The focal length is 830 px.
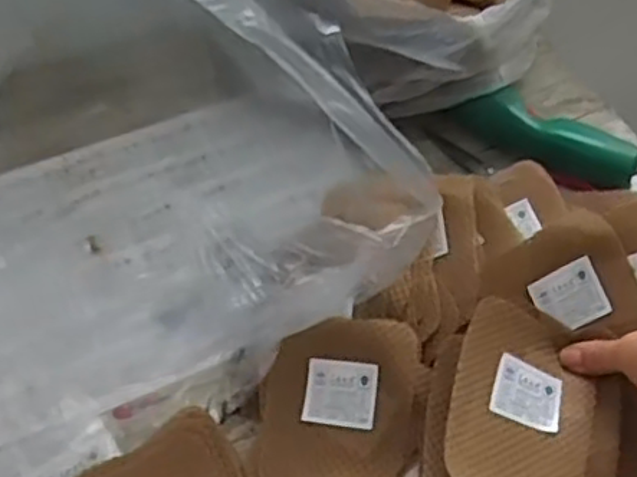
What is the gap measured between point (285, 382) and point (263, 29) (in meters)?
0.217

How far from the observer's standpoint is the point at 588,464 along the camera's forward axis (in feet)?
1.571

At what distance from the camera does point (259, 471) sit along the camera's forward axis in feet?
1.694

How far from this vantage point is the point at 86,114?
78.7 cm

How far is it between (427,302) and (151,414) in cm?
19.8

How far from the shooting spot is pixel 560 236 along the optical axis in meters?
0.540

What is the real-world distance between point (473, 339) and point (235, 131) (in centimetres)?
33.4

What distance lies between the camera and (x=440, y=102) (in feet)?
2.322

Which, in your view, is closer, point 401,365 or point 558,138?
point 401,365

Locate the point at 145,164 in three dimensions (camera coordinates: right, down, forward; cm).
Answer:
(-14.5, -6.1, 73.8)

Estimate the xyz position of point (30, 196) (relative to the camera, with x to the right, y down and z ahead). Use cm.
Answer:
(-23.1, -3.2, 71.0)

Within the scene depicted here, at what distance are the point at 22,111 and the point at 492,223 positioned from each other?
0.448 meters

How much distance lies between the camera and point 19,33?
31.28 inches

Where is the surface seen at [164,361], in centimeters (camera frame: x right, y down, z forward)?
(-10.7, 8.7, 59.5)

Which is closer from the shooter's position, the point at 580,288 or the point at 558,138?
the point at 580,288

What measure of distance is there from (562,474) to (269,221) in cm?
30.1

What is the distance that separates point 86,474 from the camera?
51.4 centimetres

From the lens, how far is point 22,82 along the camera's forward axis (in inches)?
31.49

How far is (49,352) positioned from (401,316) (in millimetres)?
236

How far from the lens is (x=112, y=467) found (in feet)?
1.702
